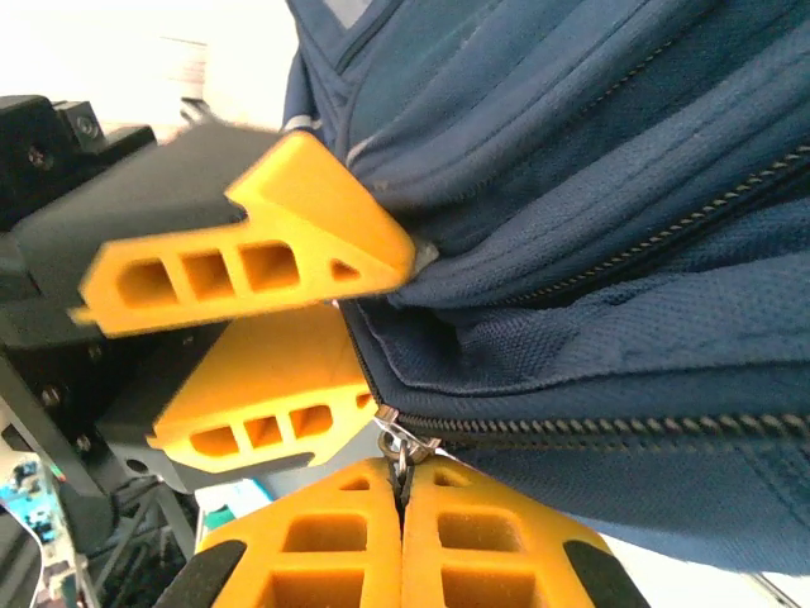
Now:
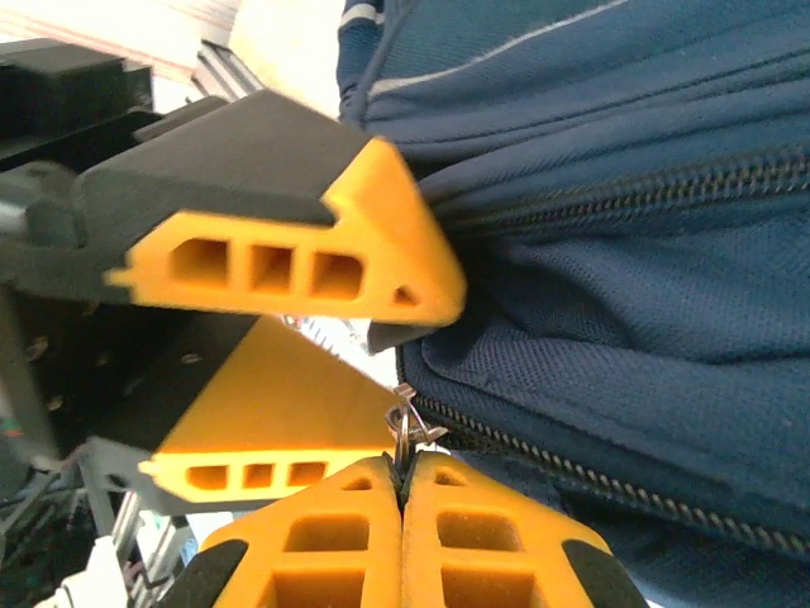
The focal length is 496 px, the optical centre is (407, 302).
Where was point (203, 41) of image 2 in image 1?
[183, 99]
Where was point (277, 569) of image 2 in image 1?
on the gripper
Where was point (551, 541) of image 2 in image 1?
on the gripper
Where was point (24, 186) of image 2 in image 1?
out of view
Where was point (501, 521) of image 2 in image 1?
on the gripper
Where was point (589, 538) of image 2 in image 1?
on the gripper
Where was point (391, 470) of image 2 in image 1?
on the gripper
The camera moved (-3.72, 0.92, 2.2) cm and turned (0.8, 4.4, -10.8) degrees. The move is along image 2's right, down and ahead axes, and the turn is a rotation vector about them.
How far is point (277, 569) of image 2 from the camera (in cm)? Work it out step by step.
Same point in image 1: it moves with the camera, so can't triangulate
Depth by eye ≈ 5.8 cm
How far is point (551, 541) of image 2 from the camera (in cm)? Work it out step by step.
Same point in image 1: it moves with the camera, so can't triangulate
Depth by eye ≈ 6.3 cm
